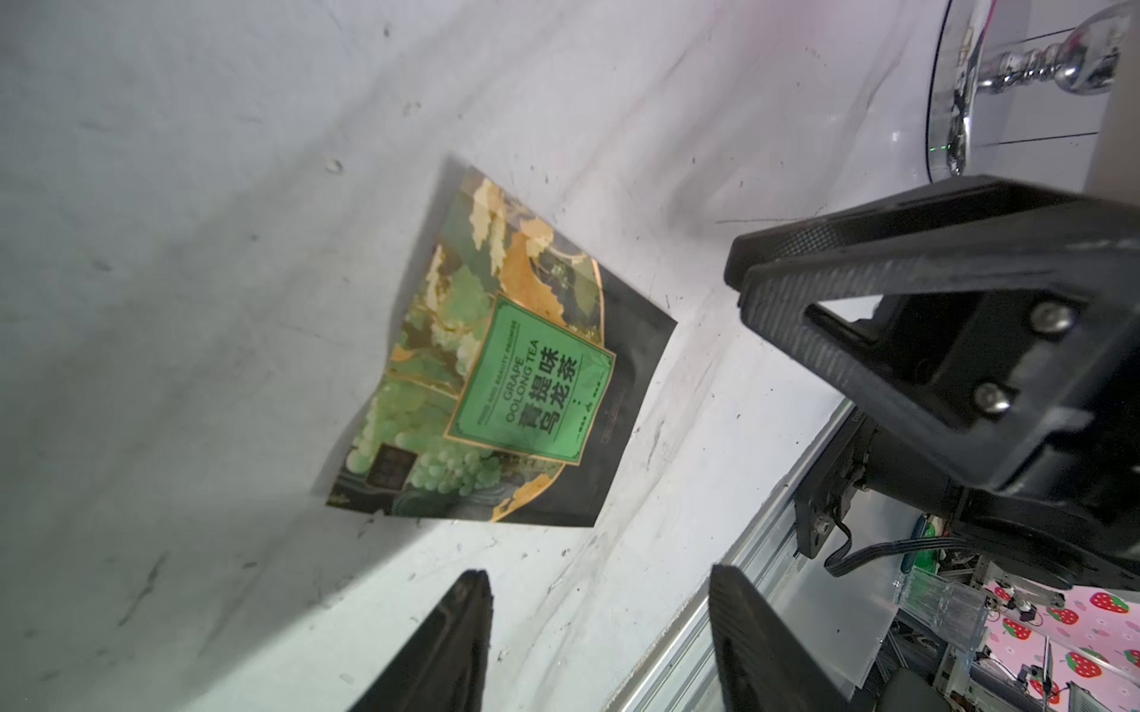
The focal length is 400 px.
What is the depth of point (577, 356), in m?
0.13
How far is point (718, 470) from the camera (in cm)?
20.0
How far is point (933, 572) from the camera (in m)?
0.63
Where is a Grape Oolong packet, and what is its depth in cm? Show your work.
Pixel: (508, 396)
Opposite edges: (458, 518), (572, 243)
Apparent size = sqrt((572 - 458)**2 + (518 - 243)**2) = 298 px
Physical size ~ 8.0 cm
Depth = focal length * physical size / apparent size = 400 * 8.0 / 298 = 10.7 cm
